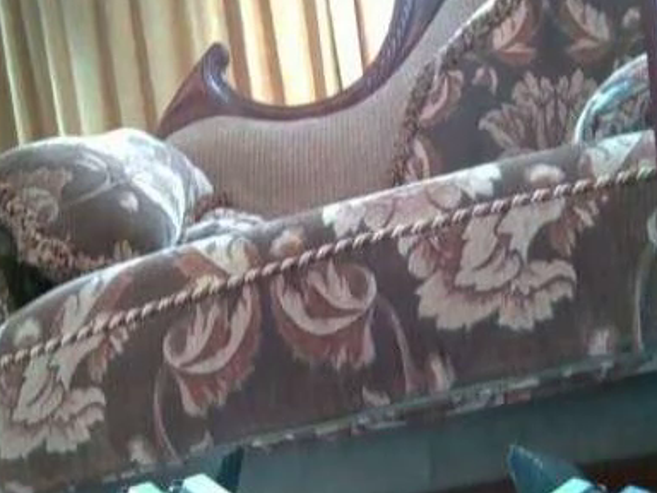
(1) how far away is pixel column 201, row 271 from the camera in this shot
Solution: 744 mm
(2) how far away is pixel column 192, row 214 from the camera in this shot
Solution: 1381 mm
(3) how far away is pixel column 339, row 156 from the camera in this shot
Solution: 1590 mm
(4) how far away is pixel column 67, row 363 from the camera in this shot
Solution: 748 mm
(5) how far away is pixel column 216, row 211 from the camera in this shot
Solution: 1511 mm
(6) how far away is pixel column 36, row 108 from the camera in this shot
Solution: 2508 mm
